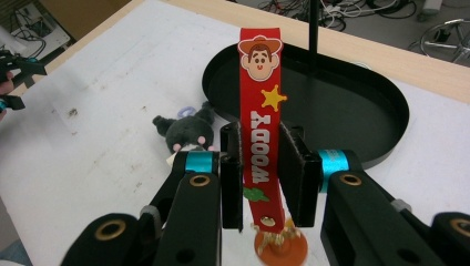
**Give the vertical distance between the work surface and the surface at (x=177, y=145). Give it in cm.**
5.4 cm.

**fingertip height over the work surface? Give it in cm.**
19.9 cm.

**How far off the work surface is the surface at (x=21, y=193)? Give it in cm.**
0.0 cm.

